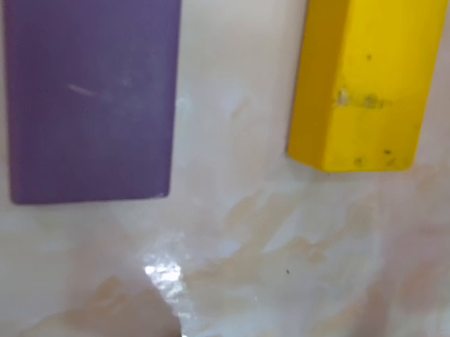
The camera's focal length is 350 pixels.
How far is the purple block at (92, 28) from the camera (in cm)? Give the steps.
True size ≈ 2.8 cm
Edge pixels: (3, 28), (179, 28)
Size in pixels = 179 − 3 = 176 px
Distance from the camera = focal length × true size ÷ size in pixels = 350 × 2.8 ÷ 176 = 5.6 cm
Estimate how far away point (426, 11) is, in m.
0.081
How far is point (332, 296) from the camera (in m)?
0.113
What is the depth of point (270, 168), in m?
0.093
